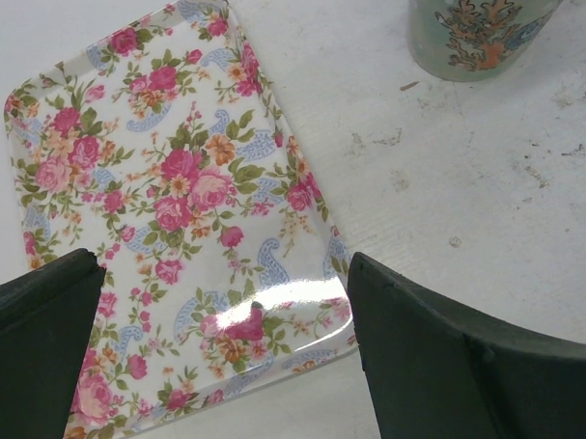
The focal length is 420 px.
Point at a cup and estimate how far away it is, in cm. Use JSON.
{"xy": [479, 14], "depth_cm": 21.0}
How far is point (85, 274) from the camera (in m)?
0.134
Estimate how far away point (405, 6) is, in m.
0.298
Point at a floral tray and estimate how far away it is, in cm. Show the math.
Position in the image: (163, 178)
Edges: (29, 263), (304, 160)
Size in the image = √((304 − 29)² + (263 − 160)²) = 294 px
Physical size ≈ 21.6 cm
Distance from the camera = focal length × physical size ÷ size in the image = 420 × 21.6 ÷ 294 = 30.9 cm
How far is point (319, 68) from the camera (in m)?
0.303
